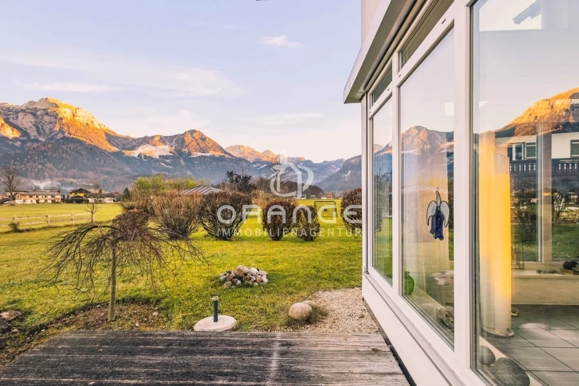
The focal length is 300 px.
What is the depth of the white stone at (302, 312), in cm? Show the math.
Endpoints: (288, 311), (312, 311)
Actual span ≈ 33.7 cm
Span in pixels = 312 − 288 = 24 px
Distance = focal length × actual span / span in pixels = 300 × 33.7 / 24 = 421.2 cm
